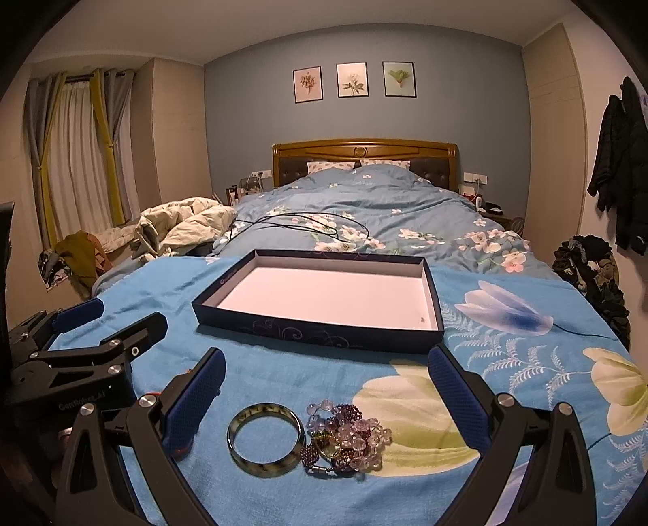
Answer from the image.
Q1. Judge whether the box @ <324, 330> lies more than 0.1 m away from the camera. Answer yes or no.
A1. yes

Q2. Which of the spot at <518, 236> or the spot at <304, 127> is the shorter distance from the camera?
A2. the spot at <518, 236>

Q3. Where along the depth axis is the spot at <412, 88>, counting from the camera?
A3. 1.699 m

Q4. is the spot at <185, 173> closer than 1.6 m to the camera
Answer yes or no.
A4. no

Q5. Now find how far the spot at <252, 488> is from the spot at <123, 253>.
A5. 2.366 m

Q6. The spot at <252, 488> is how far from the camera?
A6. 0.123 m

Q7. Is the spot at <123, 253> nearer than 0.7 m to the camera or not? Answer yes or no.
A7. no

